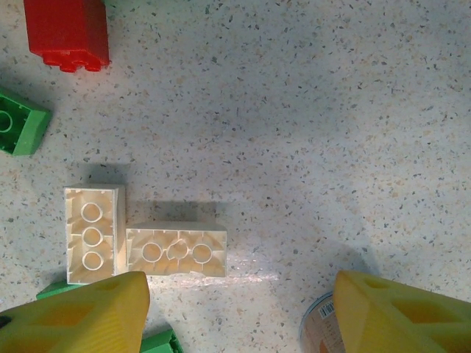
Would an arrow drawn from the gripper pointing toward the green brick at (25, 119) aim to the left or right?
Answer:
left
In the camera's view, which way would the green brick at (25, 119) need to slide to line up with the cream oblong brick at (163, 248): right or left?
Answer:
right
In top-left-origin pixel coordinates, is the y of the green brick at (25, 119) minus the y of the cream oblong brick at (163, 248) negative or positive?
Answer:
negative
